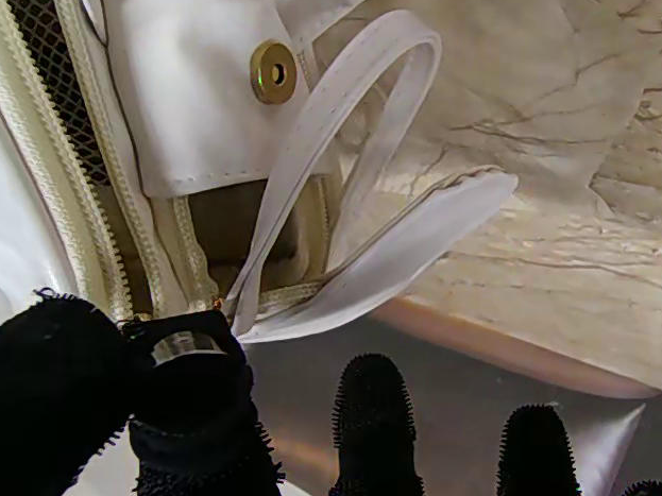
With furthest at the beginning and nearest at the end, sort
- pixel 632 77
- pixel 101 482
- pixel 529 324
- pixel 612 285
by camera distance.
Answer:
pixel 101 482
pixel 529 324
pixel 612 285
pixel 632 77

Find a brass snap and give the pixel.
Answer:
[272, 72]

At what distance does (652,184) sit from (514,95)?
0.212 ft

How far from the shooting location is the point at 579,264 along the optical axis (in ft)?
1.008

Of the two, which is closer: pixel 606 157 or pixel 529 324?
pixel 606 157

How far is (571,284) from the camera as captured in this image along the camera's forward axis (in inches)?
13.39

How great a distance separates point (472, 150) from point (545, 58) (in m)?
0.073

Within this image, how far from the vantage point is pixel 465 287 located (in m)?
0.463

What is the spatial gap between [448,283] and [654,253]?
23.7 centimetres

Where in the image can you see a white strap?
(315, 131)

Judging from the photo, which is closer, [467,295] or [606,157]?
[606,157]

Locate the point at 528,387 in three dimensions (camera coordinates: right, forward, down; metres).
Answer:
(0.180, 0.500, 0.126)

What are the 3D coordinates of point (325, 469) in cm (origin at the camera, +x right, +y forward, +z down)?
(-0.4, 54.0, 21.0)

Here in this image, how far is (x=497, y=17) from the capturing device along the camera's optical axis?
0.581ft

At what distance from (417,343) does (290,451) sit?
0.539ft

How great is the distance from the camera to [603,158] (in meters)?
0.209

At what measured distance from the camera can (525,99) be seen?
20.1 centimetres

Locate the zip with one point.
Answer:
(71, 168)

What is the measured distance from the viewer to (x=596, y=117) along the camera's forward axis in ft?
0.624

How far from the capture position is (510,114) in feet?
0.699
